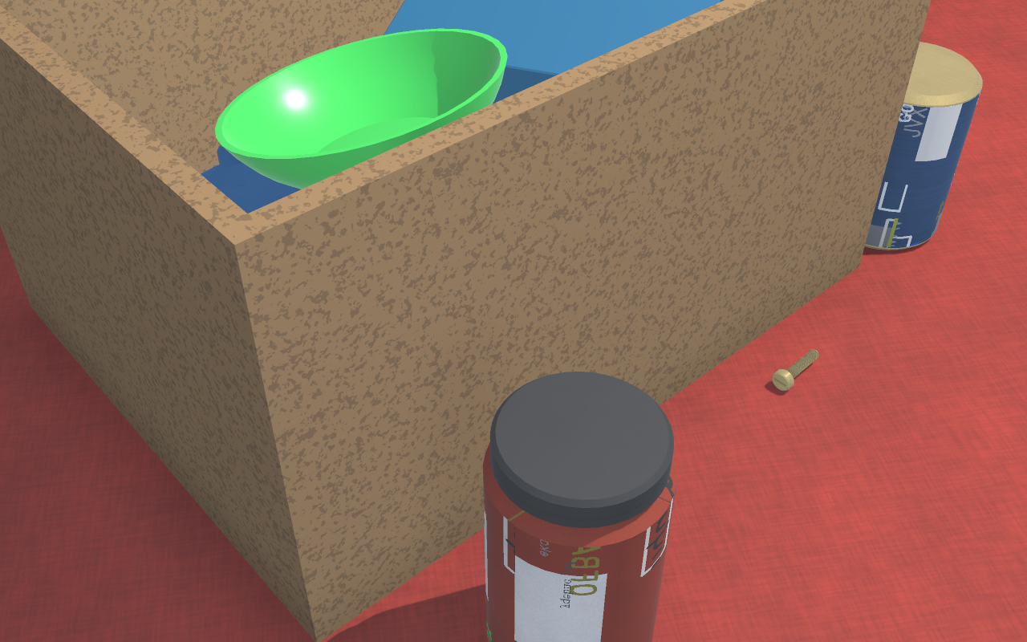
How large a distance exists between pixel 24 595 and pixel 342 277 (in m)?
0.25

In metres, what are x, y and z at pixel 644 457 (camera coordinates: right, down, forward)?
(0.047, 0.048, 0.392)

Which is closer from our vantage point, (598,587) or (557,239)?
(598,587)

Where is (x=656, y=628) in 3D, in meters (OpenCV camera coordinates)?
(0.064, 0.137, 0.490)

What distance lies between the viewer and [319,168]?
43.7cm

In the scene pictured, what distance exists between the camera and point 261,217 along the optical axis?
34.8 cm

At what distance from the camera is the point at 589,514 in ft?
1.25

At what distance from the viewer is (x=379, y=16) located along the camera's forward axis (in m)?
0.70

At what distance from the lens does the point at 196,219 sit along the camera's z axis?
0.35m

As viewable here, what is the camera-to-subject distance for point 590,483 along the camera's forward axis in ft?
1.26

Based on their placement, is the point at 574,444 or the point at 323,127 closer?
the point at 574,444

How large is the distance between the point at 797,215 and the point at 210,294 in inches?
13.18

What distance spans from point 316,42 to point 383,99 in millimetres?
170

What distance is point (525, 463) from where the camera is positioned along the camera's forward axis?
0.39 metres

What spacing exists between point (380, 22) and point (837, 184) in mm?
304

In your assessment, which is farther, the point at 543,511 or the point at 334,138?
the point at 334,138

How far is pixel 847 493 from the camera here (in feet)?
1.80

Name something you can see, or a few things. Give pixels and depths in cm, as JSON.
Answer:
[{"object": "bowl", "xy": [359, 102], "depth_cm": 53.3}, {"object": "jar", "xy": [577, 511], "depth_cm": 37.9}]
